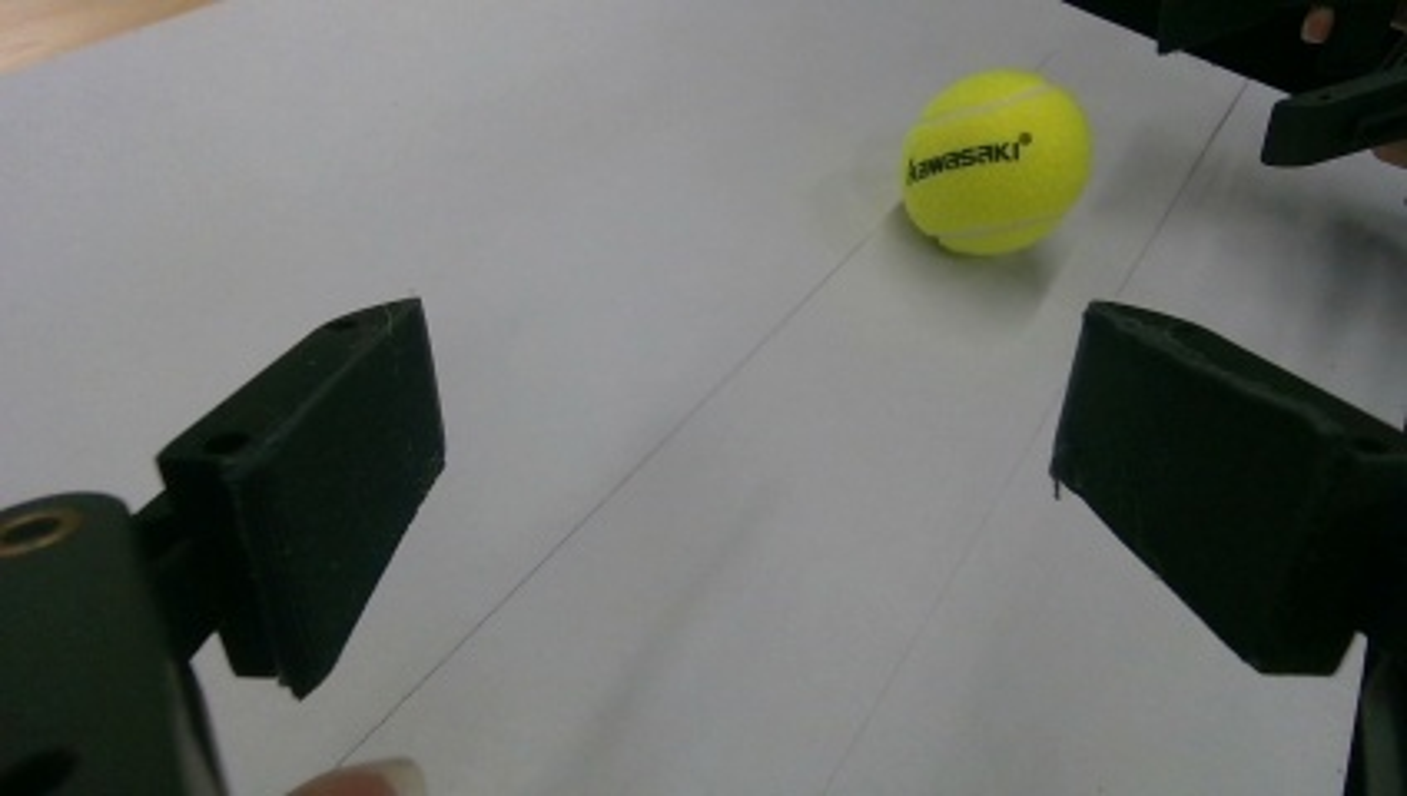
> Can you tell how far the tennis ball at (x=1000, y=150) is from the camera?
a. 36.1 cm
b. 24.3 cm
b
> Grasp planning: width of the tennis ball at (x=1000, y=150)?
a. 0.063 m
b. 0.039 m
a
